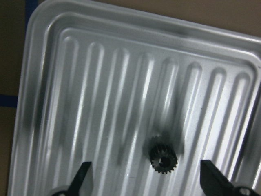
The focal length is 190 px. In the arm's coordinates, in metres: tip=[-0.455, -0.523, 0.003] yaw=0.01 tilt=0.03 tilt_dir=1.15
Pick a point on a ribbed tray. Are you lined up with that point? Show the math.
Ribbed tray: at (37, 81)
Going straight down, the gripper lands at: (144, 164)
Gap right in the picture ≈ -0.084 m
Gap up in the picture ≈ 0.073 m
Picture right, in the arm's axes = (cos(yaw), sin(yaw)) = (cos(0.01), sin(0.01)) = (1.000, 0.010)
Picture up, in the arm's axes = (-sin(yaw), cos(yaw)) = (-0.010, 1.000)
Move = gap right × picture right + gap up × picture up = -0.084 × (1.000, 0.010) + 0.073 × (-0.010, 1.000) = (-0.085, 0.072) m
New position = tip + move = (-0.455, -0.523) + (-0.085, 0.072) = (-0.540, -0.451) m
Length of the move = √((-0.085)² + 0.072²) = 0.111 m
Lined up (within 0.02 m)? 0.111 ≥ 0.02, so no
